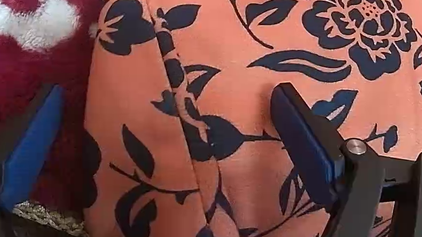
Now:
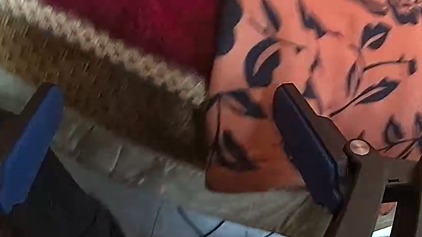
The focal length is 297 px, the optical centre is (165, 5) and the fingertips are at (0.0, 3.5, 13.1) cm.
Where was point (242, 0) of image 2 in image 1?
[99, 141]
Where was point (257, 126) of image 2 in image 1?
out of view
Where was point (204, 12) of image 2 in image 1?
[72, 147]
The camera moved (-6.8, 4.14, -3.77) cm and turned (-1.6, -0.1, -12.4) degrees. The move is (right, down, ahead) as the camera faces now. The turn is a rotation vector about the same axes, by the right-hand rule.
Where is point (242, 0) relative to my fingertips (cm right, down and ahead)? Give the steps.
Same point in image 1: (99, 141)
Lens distortion: large, but it has little effect on this depth
Corrected for the turn = (99, 141) rotated by (1.6, 0.1, 12.4) degrees = (74, 114)
Shift in x = 74 - 242 = -168 px
Pixels from centre = 74 - 165 = -91 px
Depth = (focal length × move right - pixels from centre × move ahead) / shift = (297 × (-6.8) - (-91) × (-3.77)) / (-168) = (-2019.6 - 343.07) / (-168) = -2362.67 / (-168) = 14.1 cm
Right of the camera = (x - centre x) × depth / focal length = (242 - 165) × 14.1 / 297 = 3.7 cm
Down from the camera = (y - centre y) × depth / focal length = (0 - 5) × 14.1 / 297 = -0.2 cm
Offset = (right, down, depth) - fingertips = (3.7, -0.2, 14.1) - (0.0, 3.5, 13.1) = (3.7, -3.7, 1.0) cm
Between the fingers? no
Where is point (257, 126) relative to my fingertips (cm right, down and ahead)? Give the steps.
Same point in image 1: out of view, so can't triangulate
Estimated depth ≈ 11.3 cm
Right of the camera ≈ 3.9 cm
Down from the camera ≈ 5.1 cm
Offset = (right, down, depth) - fingertips = (3.9, 5.1, 11.3) - (0.0, 3.5, 13.1) = (3.9, 1.6, -1.8) cm
Between the fingers? maybe
